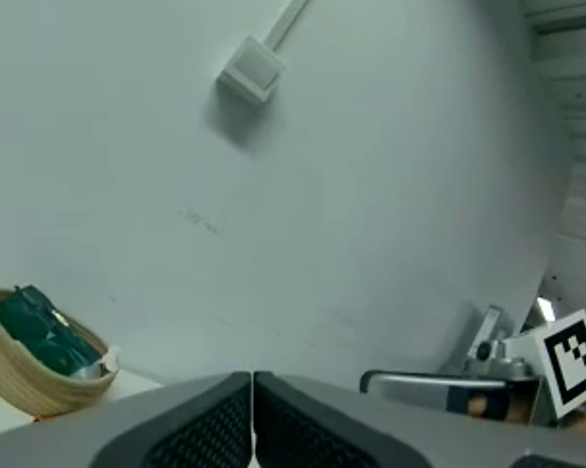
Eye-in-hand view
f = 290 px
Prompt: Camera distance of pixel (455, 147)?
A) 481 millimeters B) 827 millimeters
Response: B)

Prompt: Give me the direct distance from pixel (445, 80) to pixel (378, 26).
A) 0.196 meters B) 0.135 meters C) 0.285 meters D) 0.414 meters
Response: C)

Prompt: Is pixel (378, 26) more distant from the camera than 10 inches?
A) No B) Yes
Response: B)

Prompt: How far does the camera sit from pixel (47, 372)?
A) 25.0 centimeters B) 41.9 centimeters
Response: A)

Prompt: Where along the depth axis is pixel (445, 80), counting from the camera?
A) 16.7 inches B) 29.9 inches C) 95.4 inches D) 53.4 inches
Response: B)

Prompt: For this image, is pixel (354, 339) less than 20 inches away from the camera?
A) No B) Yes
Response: A)

